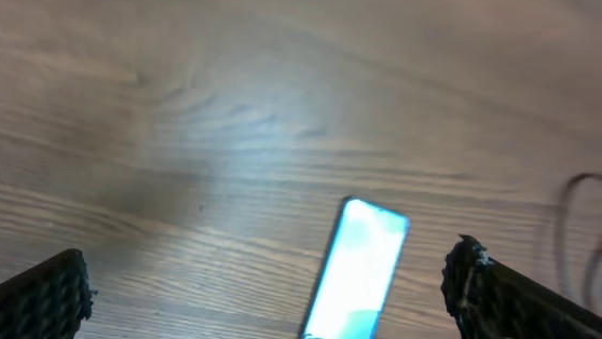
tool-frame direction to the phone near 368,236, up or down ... Down.
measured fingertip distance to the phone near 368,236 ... 291 mm.
